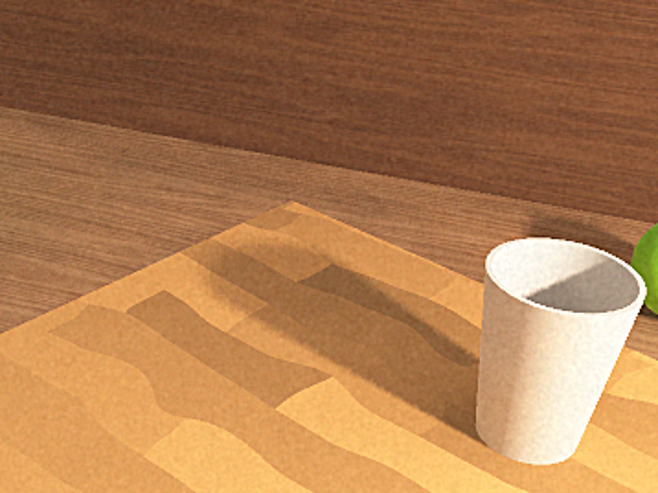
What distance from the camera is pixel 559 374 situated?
1.783ft

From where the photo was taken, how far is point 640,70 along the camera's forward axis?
3.031 ft

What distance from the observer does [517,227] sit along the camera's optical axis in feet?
2.721

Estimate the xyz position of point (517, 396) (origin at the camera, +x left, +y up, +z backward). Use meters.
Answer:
(-0.096, -0.077, -0.559)

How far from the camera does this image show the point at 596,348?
21.13 inches

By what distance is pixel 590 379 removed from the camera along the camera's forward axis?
0.550 m

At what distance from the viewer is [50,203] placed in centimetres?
79.2

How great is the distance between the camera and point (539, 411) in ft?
1.833

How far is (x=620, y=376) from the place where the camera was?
2.178ft

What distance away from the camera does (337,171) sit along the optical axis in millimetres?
889
